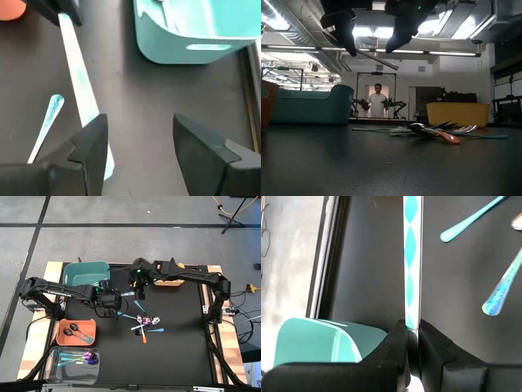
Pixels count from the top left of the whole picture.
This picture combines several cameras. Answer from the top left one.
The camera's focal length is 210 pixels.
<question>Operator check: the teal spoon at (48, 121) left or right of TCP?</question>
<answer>Left.</answer>
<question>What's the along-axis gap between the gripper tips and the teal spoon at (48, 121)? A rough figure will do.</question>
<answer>180mm.</answer>
